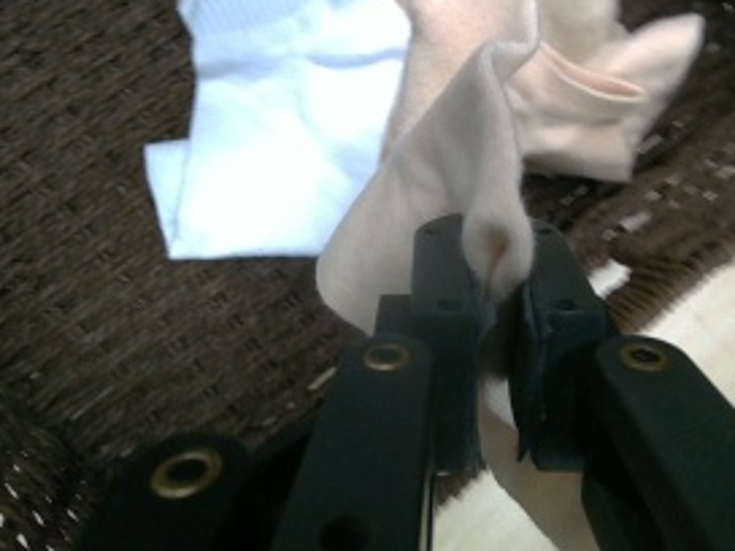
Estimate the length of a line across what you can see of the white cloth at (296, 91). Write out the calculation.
True size ≈ 7.9 cm
Opposite edges: (195, 69), (387, 112)
Apparent size = sqrt((387 - 195)^2 + (112 - 69)^2) = 197 px
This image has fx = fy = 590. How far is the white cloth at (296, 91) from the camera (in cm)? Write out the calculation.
Distance from the camera = focal length * true size / apparent size = 590 * 7.9 / 197 = 23.7 cm
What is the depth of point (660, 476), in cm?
5.5
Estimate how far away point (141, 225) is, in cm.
24.4
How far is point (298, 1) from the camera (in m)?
0.232
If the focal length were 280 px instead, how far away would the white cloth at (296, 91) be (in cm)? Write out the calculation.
Distance from the camera = focal length * true size / apparent size = 280 * 7.9 / 197 = 11.2 cm
